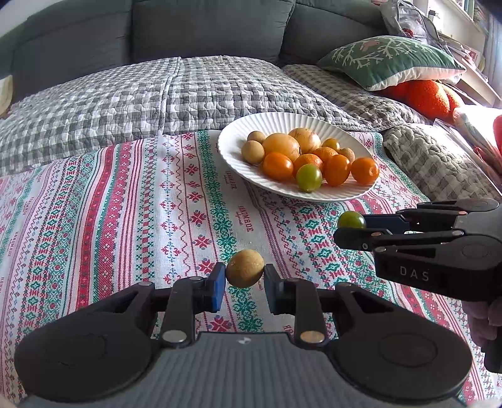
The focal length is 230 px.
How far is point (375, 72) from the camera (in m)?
0.41
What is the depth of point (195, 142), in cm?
33.6
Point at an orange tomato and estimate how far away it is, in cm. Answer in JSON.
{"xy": [365, 170], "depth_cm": 23.1}
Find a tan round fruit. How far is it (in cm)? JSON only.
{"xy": [244, 268], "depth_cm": 14.5}
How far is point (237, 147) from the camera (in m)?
0.29
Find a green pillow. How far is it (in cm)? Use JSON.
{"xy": [379, 62], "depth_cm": 40.5}
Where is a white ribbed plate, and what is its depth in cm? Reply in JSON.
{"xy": [232, 138], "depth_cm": 29.8}
